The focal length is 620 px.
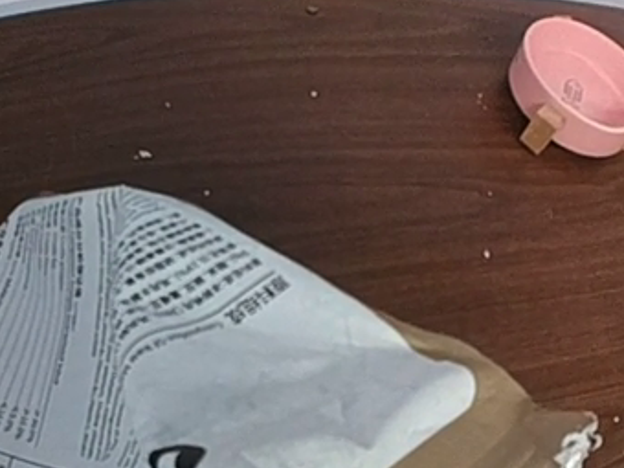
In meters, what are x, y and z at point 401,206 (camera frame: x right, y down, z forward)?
(0.063, -0.020, 0.438)

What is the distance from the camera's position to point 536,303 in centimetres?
41.9

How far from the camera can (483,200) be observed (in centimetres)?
45.3

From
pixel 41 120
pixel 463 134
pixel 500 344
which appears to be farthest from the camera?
pixel 463 134

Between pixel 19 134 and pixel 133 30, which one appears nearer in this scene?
pixel 19 134

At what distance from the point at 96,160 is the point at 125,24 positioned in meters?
0.142

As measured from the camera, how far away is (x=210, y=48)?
19.09 inches

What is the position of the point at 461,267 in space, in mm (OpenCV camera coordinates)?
(104, 22, 422)

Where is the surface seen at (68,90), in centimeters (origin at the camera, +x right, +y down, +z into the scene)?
(-18.5, -11.4, 44.5)

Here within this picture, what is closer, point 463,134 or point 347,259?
point 347,259

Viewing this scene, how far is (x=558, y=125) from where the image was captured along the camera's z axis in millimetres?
448

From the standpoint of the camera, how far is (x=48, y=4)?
0.497 meters

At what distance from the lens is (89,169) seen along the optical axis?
0.413 m

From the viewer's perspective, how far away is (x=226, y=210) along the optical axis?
413 mm

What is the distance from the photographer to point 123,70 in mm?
461

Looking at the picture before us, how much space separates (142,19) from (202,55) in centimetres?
6.9

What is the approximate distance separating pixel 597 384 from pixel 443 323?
4.87 inches

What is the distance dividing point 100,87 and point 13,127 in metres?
0.072

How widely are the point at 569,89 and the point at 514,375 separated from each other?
10.41 inches

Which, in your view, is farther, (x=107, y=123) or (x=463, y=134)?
(x=463, y=134)

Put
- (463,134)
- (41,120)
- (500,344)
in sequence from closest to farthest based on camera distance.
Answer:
1. (500,344)
2. (41,120)
3. (463,134)

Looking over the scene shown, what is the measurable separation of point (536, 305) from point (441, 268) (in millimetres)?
75

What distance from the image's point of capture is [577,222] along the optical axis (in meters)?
0.461
